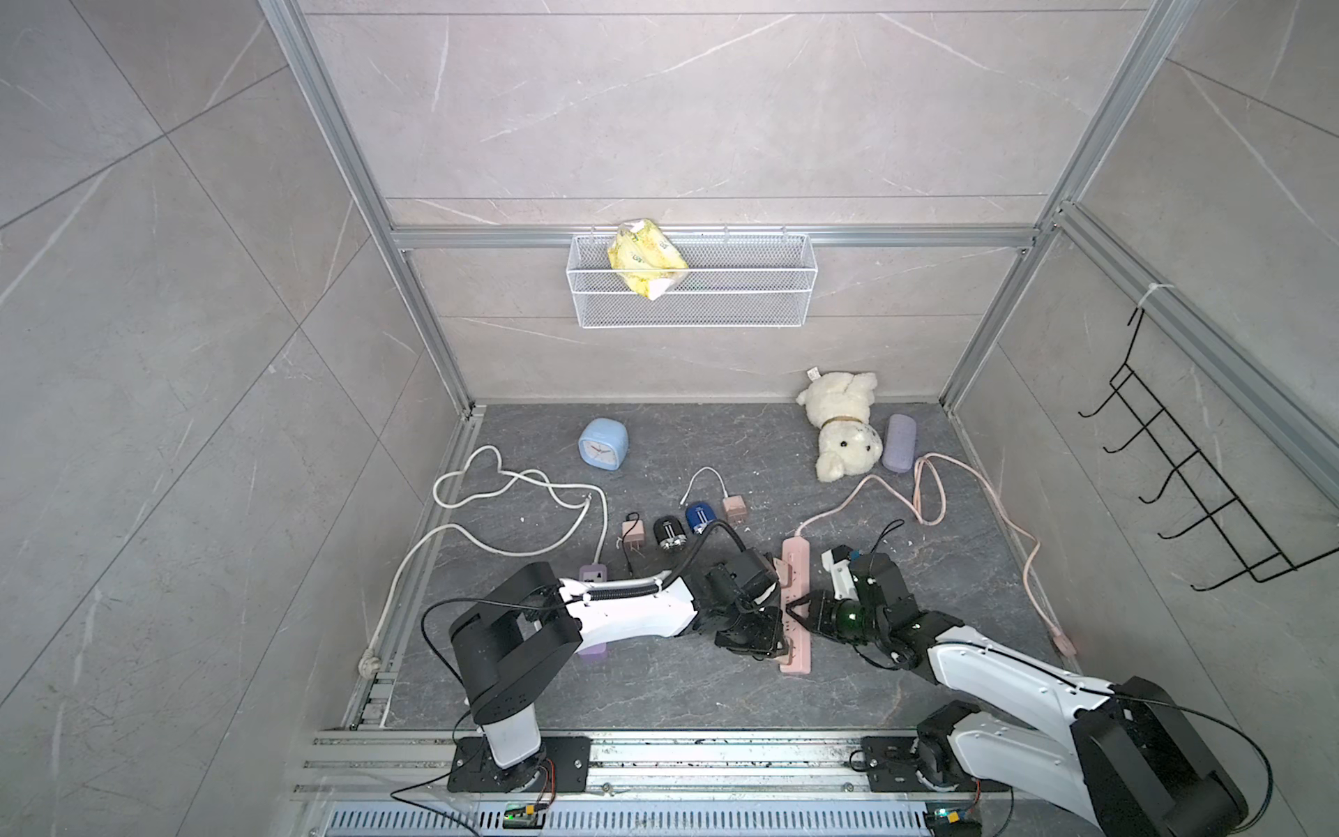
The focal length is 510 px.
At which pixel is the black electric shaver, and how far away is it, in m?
(670, 534), 0.965 m
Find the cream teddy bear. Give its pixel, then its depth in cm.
(849, 441), 105.1 cm
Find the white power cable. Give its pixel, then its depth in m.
(554, 487), 1.064 m
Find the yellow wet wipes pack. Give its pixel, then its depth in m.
(641, 250), 0.882 m
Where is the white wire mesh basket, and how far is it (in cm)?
(761, 277), 91.9 cm
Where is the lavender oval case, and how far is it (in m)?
(899, 453), 1.096 m
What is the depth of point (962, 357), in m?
1.172
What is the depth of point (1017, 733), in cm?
58.0
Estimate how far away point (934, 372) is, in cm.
121.6
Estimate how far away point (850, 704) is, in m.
0.811
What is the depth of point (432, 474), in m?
1.046
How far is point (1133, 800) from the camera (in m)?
0.404
